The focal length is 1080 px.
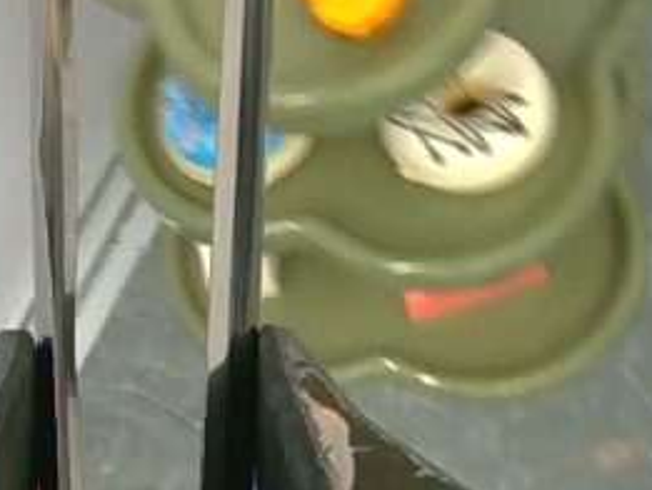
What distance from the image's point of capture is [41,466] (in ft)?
0.36

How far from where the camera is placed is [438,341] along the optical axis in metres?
0.56

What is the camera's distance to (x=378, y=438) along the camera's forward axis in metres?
0.10

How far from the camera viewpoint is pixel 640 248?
557 millimetres

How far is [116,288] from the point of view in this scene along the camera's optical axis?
604 millimetres

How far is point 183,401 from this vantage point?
0.57m

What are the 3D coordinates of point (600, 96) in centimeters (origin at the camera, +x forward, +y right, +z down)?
(44.3, 10.5, -5.9)

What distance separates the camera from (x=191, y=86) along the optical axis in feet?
1.16

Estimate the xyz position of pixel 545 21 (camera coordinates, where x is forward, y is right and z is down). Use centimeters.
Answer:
(46.2, 8.8, -9.3)

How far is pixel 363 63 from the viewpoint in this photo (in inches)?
13.64

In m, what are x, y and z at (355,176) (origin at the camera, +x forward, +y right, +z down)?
(0.453, 0.010, -0.029)

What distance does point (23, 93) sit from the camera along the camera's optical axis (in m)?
0.59

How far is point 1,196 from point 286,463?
0.54 metres
